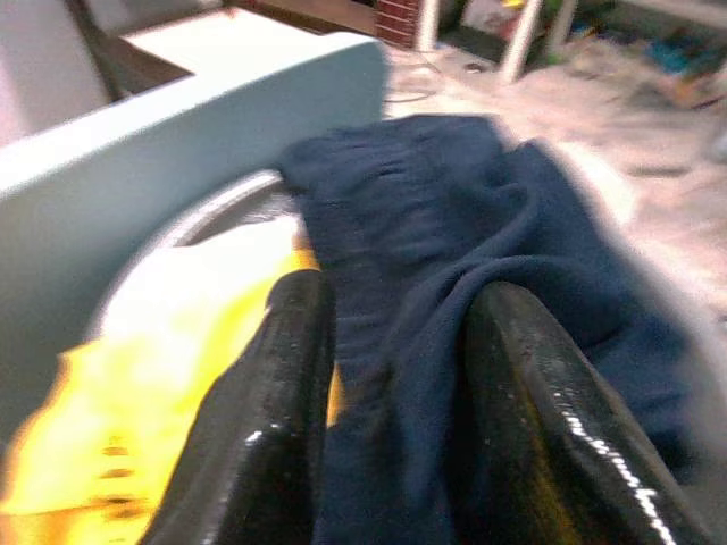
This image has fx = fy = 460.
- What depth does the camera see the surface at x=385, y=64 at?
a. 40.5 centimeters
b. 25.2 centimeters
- a. 40.5 centimeters
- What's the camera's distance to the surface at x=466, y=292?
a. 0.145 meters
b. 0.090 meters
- b. 0.090 meters
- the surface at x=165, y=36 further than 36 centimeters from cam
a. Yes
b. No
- a. Yes
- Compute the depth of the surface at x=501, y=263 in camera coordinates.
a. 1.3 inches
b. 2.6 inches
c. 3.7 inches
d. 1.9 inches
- c. 3.7 inches
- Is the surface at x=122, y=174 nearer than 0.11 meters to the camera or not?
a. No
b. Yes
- a. No
